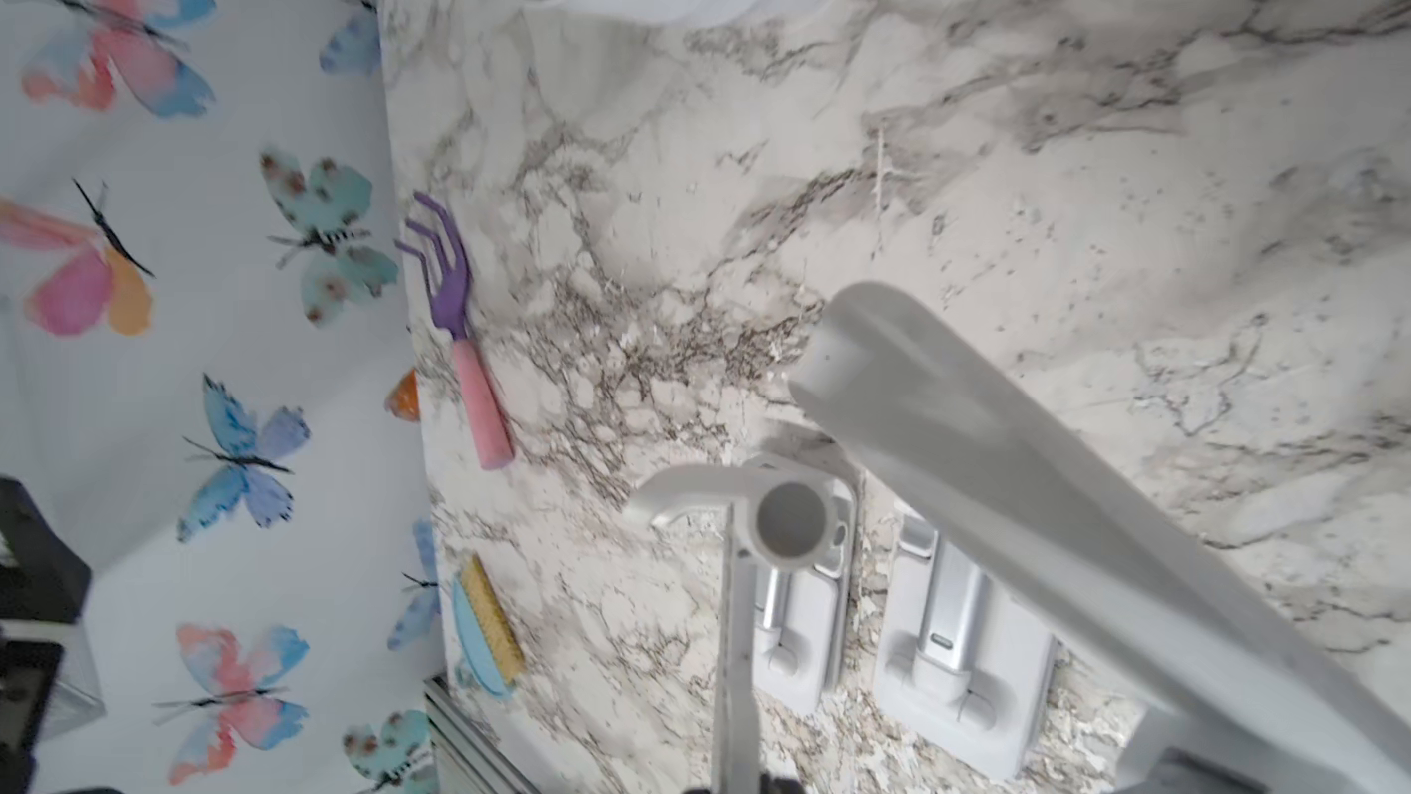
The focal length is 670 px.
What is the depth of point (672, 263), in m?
0.369
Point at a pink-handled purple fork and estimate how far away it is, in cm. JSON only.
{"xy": [448, 291], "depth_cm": 55.3}
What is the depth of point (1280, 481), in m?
0.199
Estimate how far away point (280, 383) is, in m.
0.636
